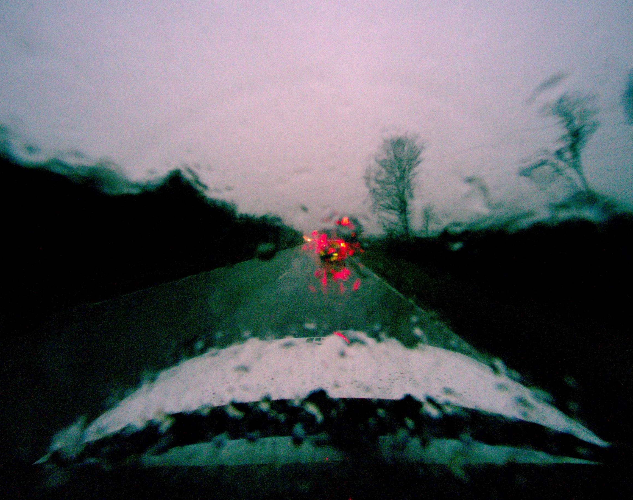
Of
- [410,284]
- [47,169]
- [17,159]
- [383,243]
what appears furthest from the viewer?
[383,243]

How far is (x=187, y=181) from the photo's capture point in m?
23.5

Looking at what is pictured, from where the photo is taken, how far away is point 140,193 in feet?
51.4

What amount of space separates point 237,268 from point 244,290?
6.78 meters

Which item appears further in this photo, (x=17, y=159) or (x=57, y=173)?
(x=57, y=173)

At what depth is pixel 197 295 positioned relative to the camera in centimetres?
758

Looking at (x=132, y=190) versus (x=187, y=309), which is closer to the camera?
(x=187, y=309)

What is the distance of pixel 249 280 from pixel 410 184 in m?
28.4

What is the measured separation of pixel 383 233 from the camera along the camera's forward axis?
30415 millimetres

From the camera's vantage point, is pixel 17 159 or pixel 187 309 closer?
pixel 187 309

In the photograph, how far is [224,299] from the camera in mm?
7062

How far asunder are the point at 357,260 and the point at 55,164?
15.4m

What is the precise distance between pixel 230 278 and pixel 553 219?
65.5 feet

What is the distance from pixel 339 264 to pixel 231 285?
8.86 metres

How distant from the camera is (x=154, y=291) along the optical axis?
8.46 metres

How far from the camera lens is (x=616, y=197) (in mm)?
11062

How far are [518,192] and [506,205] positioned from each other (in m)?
0.74

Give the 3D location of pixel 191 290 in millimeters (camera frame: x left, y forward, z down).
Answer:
(3745, 8221, 1188)

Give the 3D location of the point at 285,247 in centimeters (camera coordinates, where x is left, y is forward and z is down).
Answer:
(501, 4389, -51)

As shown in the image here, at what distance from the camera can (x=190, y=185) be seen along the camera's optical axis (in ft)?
69.4

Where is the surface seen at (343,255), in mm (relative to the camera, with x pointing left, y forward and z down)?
(-1697, 16670, 343)

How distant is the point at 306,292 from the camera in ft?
24.5

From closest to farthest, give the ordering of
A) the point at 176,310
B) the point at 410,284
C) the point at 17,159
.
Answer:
the point at 176,310, the point at 410,284, the point at 17,159
